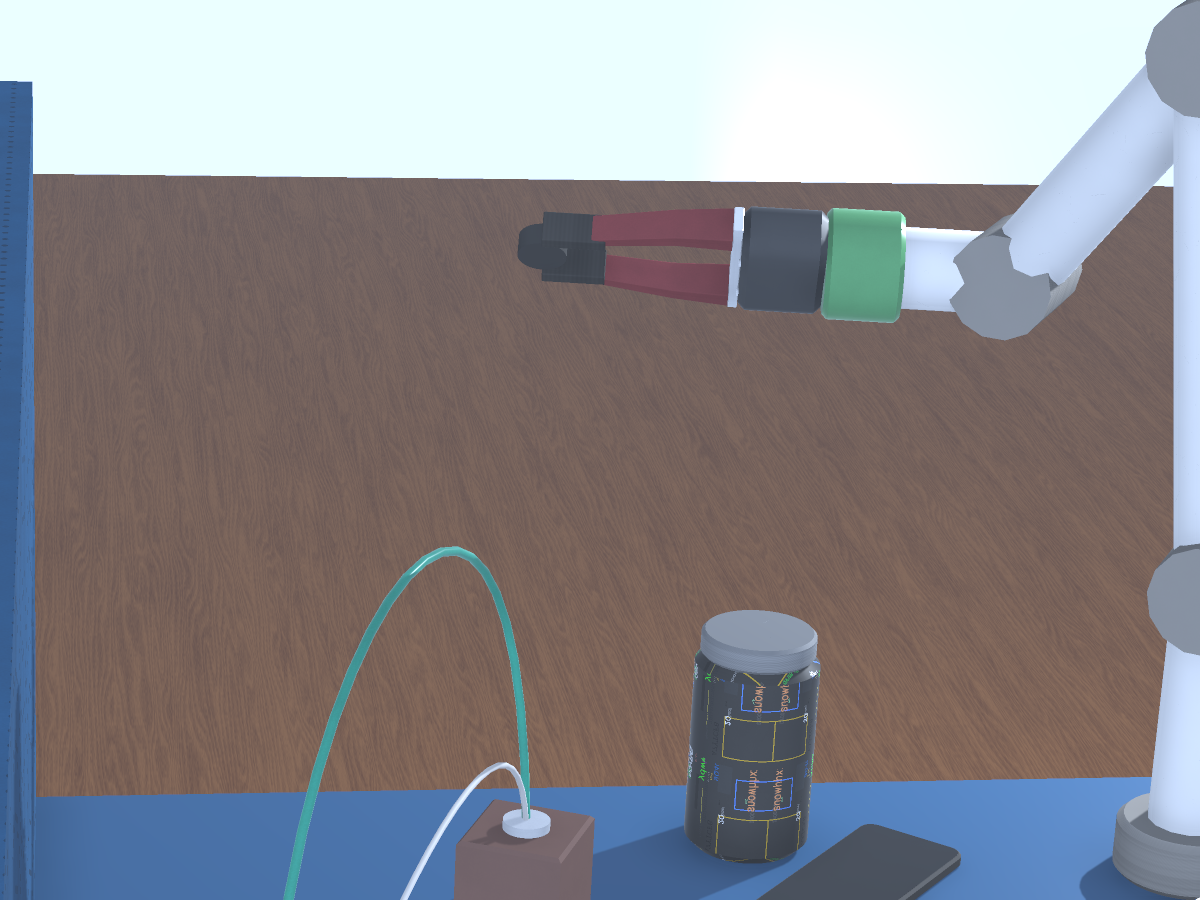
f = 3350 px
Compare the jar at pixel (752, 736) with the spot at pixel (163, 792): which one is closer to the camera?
The jar at pixel (752, 736).
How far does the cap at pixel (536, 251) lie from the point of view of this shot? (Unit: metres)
~2.06 metres.
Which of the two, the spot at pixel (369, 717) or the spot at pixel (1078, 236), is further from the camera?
The spot at pixel (369, 717).
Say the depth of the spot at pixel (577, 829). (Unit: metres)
~1.73 metres.
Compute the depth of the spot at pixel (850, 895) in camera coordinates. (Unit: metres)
~1.94 metres.
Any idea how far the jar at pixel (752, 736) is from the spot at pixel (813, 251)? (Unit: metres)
~0.30 metres.
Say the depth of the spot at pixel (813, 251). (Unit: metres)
~2.02 metres.
